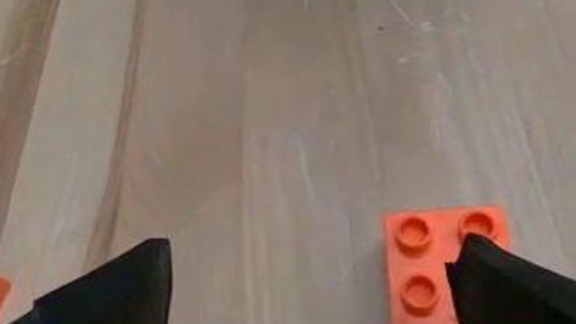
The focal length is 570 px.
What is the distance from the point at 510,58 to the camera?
0.197 metres

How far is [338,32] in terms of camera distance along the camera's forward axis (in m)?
0.221

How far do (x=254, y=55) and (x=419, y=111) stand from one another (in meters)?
0.070

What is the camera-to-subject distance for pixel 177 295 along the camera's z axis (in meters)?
0.178

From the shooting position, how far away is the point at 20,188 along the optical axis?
21.5 centimetres

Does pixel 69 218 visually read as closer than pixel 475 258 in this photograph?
No

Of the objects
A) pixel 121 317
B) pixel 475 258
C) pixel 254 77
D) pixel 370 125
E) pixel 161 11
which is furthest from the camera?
pixel 161 11

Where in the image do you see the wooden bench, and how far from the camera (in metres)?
(228, 105), 0.214 metres

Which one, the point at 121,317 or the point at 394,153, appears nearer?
the point at 121,317

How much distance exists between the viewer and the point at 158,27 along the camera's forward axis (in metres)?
0.246

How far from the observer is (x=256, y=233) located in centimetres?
18.3

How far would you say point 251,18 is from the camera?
0.236m

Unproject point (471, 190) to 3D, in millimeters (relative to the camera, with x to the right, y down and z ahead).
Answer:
(56, 9, 175)

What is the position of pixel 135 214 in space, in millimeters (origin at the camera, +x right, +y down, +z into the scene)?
(-54, 19, 197)

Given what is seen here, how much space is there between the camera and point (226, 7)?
0.242 metres

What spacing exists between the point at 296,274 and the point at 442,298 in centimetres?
4.8

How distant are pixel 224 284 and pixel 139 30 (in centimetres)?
12.8

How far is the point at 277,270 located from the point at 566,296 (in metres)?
0.104
